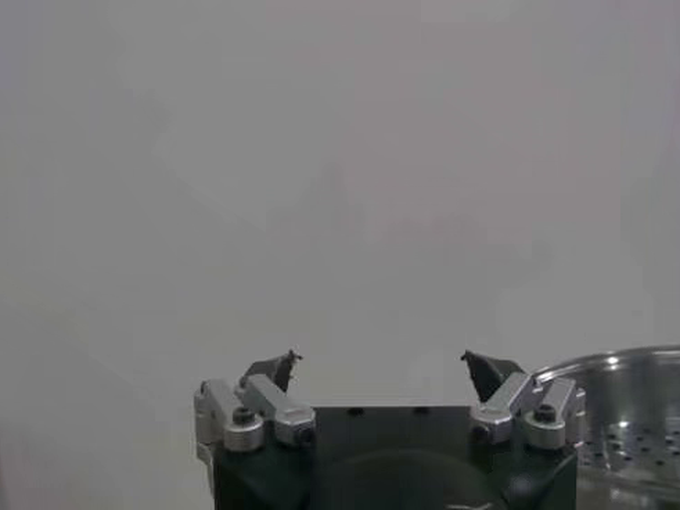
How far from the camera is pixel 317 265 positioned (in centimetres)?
63.2

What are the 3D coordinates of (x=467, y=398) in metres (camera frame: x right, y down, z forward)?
(0.181, 0.202, 0.637)

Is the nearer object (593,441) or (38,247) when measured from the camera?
(593,441)

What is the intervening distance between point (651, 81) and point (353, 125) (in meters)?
0.41

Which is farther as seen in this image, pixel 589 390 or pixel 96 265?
pixel 96 265

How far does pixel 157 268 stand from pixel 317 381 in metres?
0.27

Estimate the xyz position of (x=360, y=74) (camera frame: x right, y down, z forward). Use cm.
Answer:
(2.8, -24.4, 61.4)

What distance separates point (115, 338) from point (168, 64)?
38.3 cm

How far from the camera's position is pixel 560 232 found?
616 millimetres

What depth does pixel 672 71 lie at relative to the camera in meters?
0.59

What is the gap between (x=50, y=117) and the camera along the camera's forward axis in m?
0.63

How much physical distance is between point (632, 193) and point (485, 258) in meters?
0.22

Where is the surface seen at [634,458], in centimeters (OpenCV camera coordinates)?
(26.2, 18.0, 39.0)

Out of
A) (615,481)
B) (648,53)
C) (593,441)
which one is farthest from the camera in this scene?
(648,53)

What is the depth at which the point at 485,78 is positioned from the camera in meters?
0.61

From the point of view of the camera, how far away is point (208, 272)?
636 mm

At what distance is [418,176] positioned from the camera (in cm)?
62.0

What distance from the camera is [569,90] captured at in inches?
23.68

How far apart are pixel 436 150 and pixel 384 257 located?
0.531 feet

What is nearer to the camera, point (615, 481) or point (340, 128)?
point (615, 481)

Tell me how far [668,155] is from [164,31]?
703 millimetres

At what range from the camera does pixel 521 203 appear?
2.022 ft

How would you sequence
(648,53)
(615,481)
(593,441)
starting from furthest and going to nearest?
(648,53)
(593,441)
(615,481)
